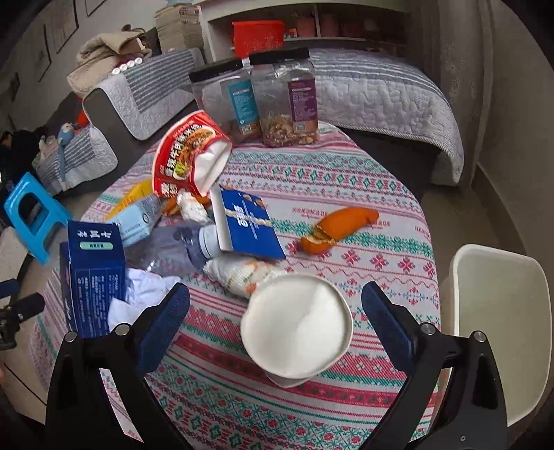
the spot at (434, 227) distance from lens (centimetres):
47.2
real distance the spot at (415, 264) to the spot at (403, 247) (centimetres):
2.3
3D dist the spot at (297, 64) to the spot at (434, 227) (centimetres):
52.3
